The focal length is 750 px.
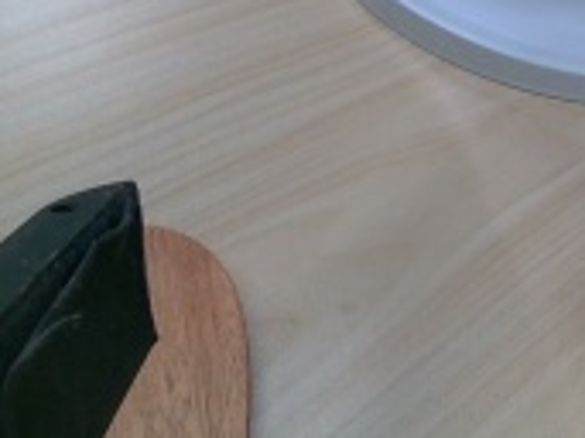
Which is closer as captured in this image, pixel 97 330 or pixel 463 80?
pixel 97 330

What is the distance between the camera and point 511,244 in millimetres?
213

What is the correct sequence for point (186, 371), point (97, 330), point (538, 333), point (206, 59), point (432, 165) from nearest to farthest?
point (97, 330) < point (186, 371) < point (538, 333) < point (432, 165) < point (206, 59)

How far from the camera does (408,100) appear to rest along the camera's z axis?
245mm

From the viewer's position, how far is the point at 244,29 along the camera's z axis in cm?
25.9

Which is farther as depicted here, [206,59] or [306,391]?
[206,59]

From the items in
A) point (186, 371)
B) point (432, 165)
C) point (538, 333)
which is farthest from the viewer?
point (432, 165)

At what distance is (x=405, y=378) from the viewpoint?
187mm

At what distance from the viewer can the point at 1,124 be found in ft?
0.743

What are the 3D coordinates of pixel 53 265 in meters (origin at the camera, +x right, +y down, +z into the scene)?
(-0.024, 0.004, 0.077)

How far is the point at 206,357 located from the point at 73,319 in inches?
4.08

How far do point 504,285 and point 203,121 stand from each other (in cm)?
10.3

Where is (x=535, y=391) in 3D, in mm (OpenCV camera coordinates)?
(62, 44, 187)

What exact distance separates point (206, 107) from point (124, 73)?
1.19 inches

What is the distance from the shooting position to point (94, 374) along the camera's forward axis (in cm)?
8.3

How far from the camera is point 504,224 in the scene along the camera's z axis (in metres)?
0.218

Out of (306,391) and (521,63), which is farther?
(521,63)

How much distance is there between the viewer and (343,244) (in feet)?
0.688

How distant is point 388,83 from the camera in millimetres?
248

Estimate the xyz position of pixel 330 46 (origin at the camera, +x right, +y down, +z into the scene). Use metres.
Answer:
(0.014, -0.061, 0.257)

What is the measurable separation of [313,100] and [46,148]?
82mm

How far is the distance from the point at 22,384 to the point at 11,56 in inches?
7.77

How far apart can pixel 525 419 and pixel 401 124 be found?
0.328 ft
